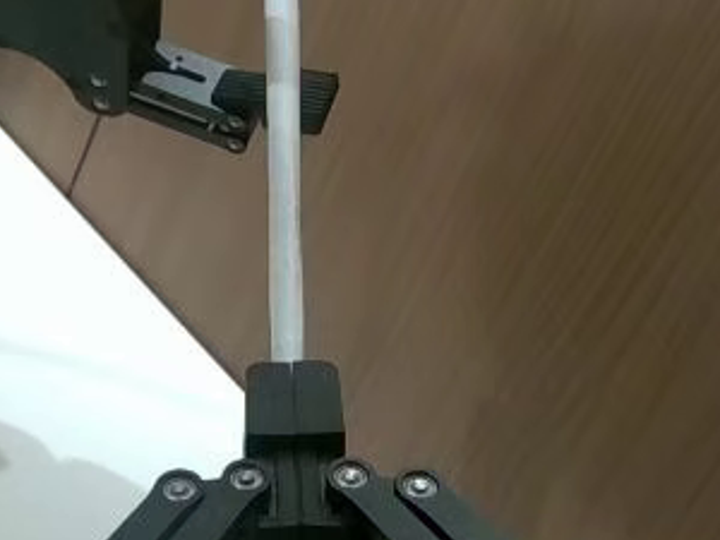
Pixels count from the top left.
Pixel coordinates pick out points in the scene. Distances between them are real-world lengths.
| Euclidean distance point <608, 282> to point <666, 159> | 6.6 cm |
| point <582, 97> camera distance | 49.1 cm |
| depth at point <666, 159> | 46.6 cm |
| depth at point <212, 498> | 14.6 cm |
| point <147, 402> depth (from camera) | 57.2 cm |
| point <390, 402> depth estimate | 57.0 cm |
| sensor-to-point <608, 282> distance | 48.5 cm |
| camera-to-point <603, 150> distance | 48.5 cm |
